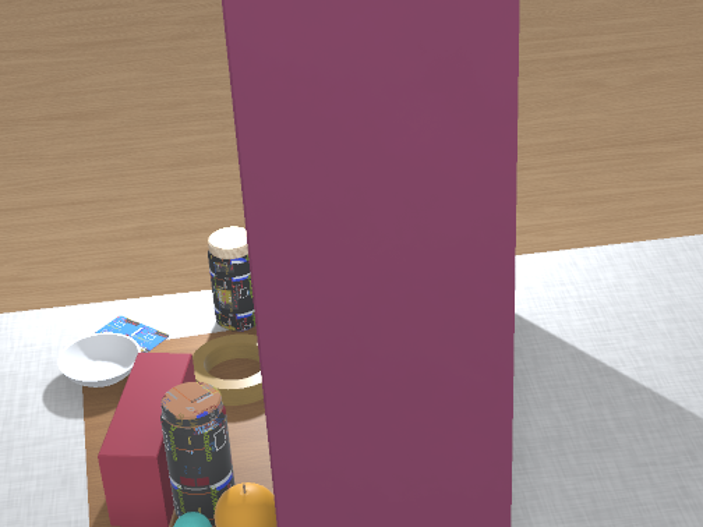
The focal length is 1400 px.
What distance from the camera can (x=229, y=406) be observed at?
1.63 meters

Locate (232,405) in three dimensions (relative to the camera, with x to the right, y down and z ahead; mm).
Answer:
(-139, 165, 1627)

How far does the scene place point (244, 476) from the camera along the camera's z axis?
1.52 meters

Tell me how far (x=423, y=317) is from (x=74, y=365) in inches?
25.05

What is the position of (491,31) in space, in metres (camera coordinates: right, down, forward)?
(0.106, -0.175, 1.055)

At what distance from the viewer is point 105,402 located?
5.398 ft

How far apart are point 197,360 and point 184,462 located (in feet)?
0.91

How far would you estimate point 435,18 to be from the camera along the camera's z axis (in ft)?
3.46

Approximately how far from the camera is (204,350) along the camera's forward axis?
1682 millimetres

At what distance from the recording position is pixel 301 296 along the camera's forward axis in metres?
1.20

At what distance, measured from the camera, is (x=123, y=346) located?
171.1cm

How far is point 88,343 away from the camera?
5.623 feet

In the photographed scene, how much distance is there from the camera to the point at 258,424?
1596 millimetres

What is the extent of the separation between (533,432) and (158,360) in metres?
0.42

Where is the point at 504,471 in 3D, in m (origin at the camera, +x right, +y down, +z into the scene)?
(0.141, 0.192, 1.286)

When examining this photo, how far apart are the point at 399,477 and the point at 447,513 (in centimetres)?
6.1
